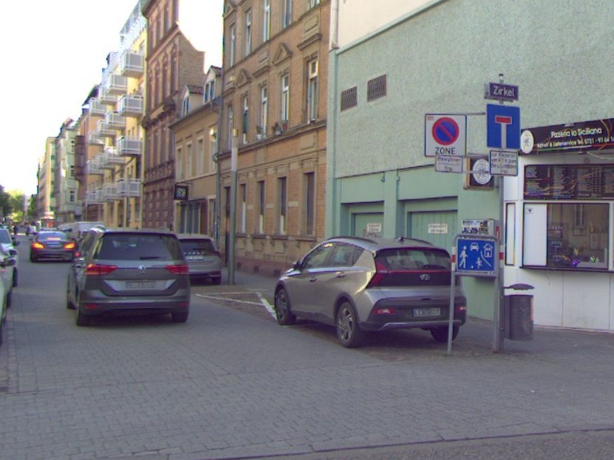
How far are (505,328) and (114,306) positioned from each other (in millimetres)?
6018

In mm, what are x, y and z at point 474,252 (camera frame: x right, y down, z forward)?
(2262, 291, 9004)

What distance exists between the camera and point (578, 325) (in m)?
11.1

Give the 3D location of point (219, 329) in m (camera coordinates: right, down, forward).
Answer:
(-1.35, 1.51, 11.09)

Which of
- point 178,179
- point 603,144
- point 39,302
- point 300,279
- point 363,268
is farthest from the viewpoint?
point 178,179

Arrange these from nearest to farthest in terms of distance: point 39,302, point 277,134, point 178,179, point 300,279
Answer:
point 300,279 → point 39,302 → point 277,134 → point 178,179

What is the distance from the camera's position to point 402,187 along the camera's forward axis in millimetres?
15414

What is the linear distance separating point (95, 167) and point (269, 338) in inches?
2434

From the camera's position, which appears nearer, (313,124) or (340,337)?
(340,337)

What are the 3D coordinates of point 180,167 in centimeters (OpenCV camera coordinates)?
(-653, -314, 3717)

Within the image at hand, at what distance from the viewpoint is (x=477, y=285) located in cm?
1269

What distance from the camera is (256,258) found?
25.0m

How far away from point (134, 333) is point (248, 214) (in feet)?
51.1

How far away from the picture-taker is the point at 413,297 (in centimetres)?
910

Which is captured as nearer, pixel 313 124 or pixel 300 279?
pixel 300 279

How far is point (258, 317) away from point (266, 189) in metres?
12.1

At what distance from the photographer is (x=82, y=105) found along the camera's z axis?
82.6m

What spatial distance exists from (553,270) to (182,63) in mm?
31287

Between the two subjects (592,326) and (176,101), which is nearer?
(592,326)

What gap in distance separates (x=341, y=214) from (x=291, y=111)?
488 centimetres

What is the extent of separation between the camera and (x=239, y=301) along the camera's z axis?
15.1 metres

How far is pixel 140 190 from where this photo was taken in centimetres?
4781

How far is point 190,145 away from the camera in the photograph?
35.3 metres
